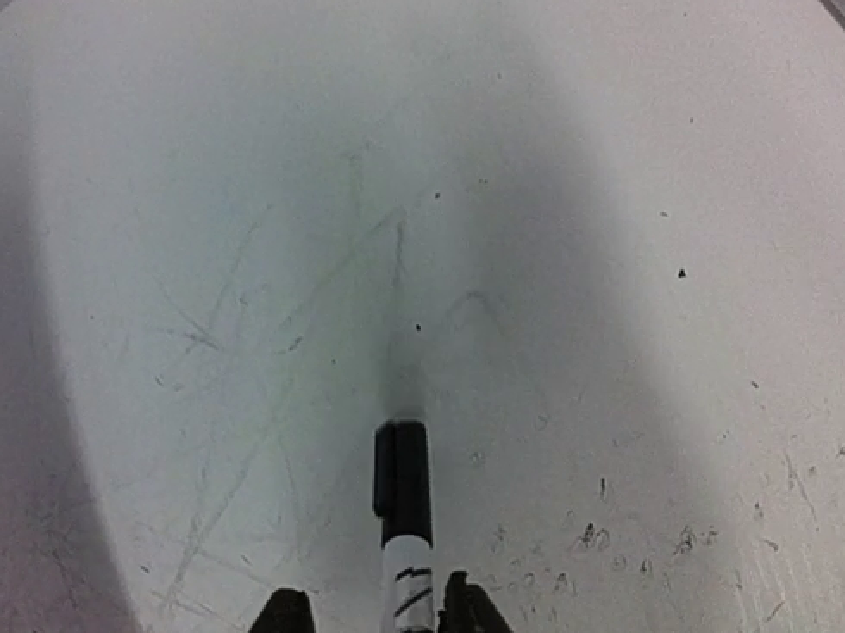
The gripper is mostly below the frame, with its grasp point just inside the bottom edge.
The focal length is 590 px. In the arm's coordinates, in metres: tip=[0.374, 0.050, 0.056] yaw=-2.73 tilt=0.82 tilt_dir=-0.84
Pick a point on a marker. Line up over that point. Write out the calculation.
Marker: at (404, 504)
Where the gripper would land: (456, 573)
Error right in the picture ≈ -0.010 m
Error up in the picture ≈ 0.020 m
Picture right, in the arm's axes = (cos(yaw), sin(yaw)) = (cos(-2.73), sin(-2.73)) = (-0.916, -0.400)
Picture up, in the arm's axes = (-sin(yaw), cos(yaw)) = (0.400, -0.916)
Move = error right * picture right + error up * picture up = -0.010 * (-0.916, -0.400) + 0.020 * (0.400, -0.916) = (0.017, -0.014) m
Goal = tip + move = (0.374, 0.050) + (0.017, -0.014) = (0.391, 0.036) m
Length of the move = sqrt(0.017^2 + (-0.014)^2) = 0.022 m
Lined up before the move (within 0.02 m)? 0.022 >= 0.02, so no
